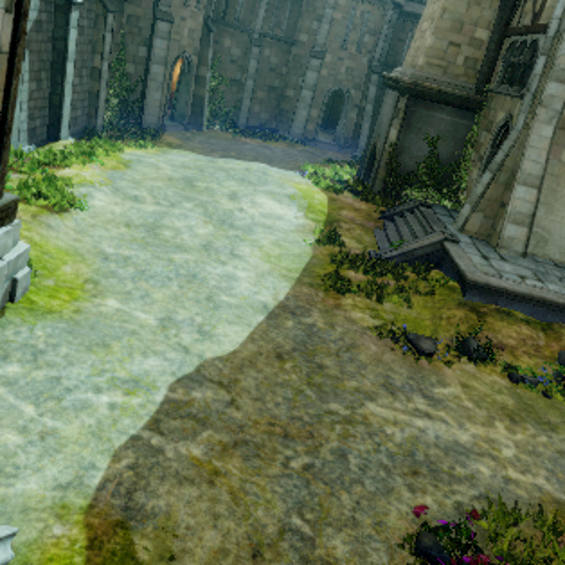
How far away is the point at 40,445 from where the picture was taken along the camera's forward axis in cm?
727

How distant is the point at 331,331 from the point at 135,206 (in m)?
6.63

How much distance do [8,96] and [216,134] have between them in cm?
2319

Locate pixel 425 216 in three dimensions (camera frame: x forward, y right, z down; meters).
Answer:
(18.86, 4.61, -2.26)

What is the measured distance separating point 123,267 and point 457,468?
7.35 metres

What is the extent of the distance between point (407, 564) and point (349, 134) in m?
32.4

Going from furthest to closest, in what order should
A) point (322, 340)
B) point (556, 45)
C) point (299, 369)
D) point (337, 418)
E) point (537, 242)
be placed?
point (537, 242)
point (556, 45)
point (322, 340)
point (299, 369)
point (337, 418)

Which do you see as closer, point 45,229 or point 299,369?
point 299,369

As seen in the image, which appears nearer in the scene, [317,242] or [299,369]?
[299,369]

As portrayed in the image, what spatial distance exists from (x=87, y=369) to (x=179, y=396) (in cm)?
143

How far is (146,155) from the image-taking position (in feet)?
68.9

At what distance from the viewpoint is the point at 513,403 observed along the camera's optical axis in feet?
37.3

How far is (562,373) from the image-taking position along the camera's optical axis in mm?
12701

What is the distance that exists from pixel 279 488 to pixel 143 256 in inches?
270

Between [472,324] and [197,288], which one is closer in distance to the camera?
[197,288]

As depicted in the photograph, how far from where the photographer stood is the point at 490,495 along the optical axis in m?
8.79

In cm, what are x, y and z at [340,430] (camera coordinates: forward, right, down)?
(918, 84, 212)

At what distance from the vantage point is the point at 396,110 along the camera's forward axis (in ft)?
70.2

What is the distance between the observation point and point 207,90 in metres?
29.5

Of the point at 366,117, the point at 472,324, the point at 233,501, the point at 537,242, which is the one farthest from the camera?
the point at 366,117

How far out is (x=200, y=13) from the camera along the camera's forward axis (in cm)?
2743

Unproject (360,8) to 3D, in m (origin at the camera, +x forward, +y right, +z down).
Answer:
(33.30, 4.79, -16.95)

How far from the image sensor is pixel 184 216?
16.0 meters
